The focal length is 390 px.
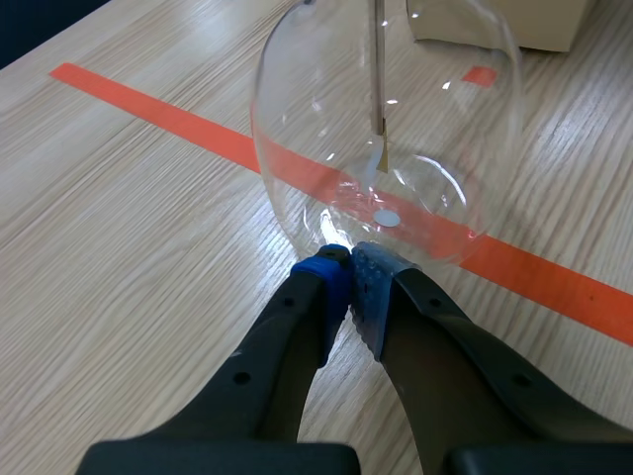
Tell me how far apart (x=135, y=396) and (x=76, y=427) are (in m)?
0.03

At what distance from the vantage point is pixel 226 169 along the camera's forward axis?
219 millimetres

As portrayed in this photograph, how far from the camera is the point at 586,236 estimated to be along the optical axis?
157 millimetres

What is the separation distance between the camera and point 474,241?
16.5 centimetres

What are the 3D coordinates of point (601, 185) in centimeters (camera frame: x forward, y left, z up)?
(16.9, -12.4, 2.7)

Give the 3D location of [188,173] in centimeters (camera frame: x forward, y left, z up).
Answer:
(22.3, 7.5, 4.1)

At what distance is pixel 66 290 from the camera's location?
0.631ft

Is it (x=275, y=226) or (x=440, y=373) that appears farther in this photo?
(x=275, y=226)

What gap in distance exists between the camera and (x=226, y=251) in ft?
0.61

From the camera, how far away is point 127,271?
0.19 m

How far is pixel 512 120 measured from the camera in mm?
198

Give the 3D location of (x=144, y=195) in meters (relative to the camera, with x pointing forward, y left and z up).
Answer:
(0.220, 0.099, 0.029)

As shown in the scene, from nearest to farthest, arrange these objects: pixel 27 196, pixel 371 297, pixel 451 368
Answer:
1. pixel 451 368
2. pixel 371 297
3. pixel 27 196

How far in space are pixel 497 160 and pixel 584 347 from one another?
0.09 metres

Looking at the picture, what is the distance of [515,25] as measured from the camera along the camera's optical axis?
0.22 meters

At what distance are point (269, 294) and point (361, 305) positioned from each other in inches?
2.43

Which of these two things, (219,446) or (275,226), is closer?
(219,446)

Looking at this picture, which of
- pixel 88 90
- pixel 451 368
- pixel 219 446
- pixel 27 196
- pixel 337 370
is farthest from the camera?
pixel 88 90

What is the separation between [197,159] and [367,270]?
15.5 centimetres

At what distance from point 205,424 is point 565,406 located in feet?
0.18

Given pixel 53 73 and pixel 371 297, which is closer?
pixel 371 297

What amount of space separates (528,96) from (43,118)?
12.95 inches

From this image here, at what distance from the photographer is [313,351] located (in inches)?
3.88
